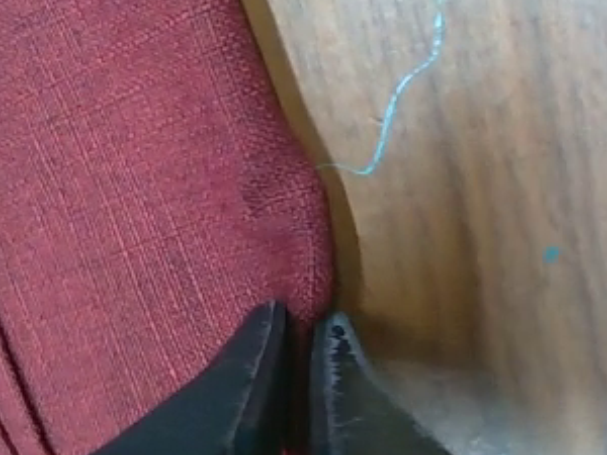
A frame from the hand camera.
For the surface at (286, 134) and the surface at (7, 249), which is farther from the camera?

the surface at (7, 249)

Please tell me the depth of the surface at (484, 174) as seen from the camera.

approx. 138 millimeters

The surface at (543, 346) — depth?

approx. 142 millimeters

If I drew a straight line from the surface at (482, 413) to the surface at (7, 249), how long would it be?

approx. 103 millimeters

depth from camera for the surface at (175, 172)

approx. 153 millimeters

